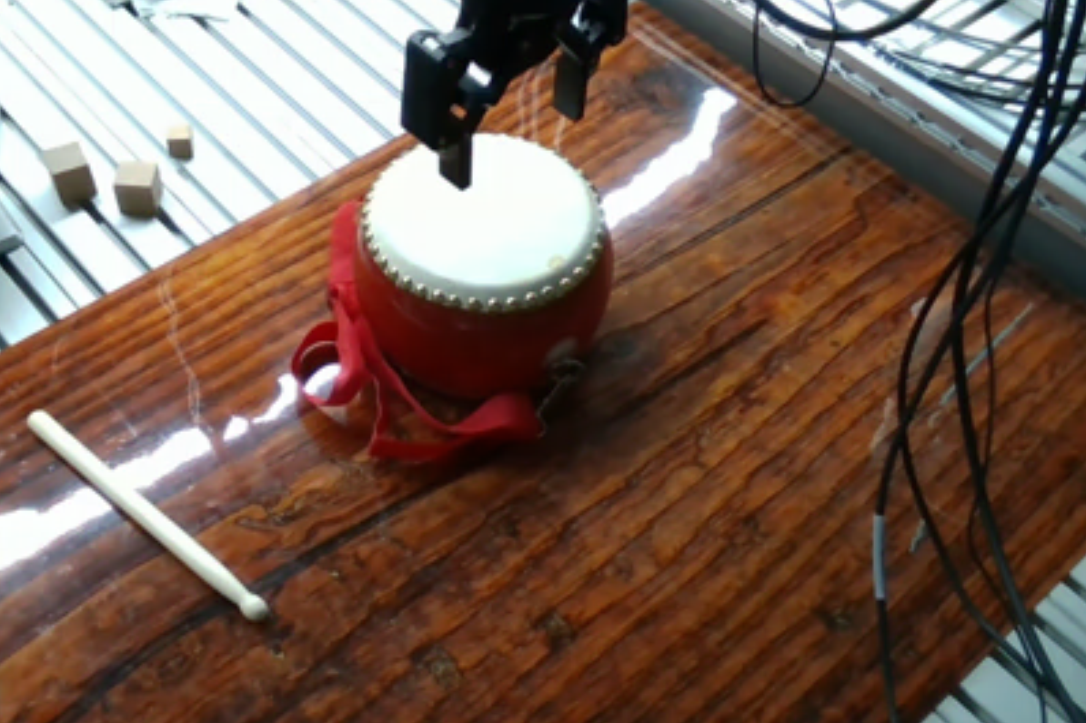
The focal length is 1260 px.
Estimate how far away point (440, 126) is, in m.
0.665
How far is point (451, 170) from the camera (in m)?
0.707
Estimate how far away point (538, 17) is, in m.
0.667
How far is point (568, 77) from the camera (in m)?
0.741
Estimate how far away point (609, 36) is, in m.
0.723
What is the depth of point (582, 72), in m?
0.729
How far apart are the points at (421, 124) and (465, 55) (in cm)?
4.7
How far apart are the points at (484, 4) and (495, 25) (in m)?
0.017
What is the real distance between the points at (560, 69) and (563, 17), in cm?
7.6
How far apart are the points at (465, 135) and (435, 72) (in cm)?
5.4
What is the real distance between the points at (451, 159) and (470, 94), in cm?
4.2
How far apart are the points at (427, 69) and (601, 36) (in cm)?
13.3
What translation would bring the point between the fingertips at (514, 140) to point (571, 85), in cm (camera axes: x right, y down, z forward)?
3.4, -3.2, 0.0
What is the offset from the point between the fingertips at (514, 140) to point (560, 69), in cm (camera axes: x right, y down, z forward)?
2.7, -4.2, 0.0
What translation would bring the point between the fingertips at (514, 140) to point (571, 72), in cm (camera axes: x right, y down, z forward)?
3.3, -3.8, -0.6
